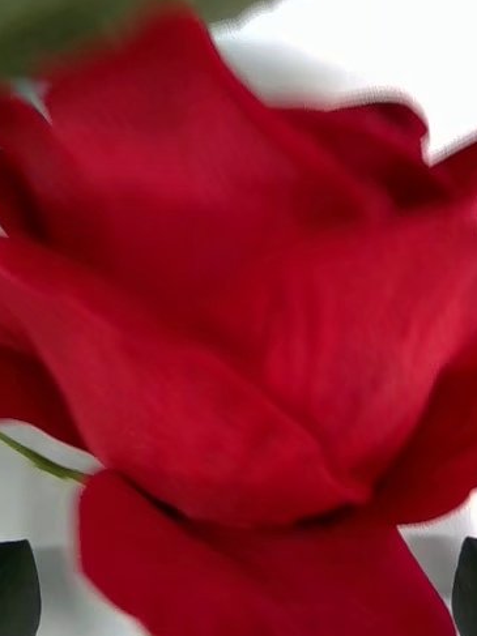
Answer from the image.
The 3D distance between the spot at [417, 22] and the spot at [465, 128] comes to 2.7 centimeters.
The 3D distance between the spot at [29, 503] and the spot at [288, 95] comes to 10.5 centimeters.
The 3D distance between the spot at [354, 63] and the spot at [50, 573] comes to 12.9 centimeters.
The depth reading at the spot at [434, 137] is 11.1 centimeters.
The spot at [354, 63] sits 11.2 centimeters from the camera.
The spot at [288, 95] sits 11.2 centimeters from the camera.
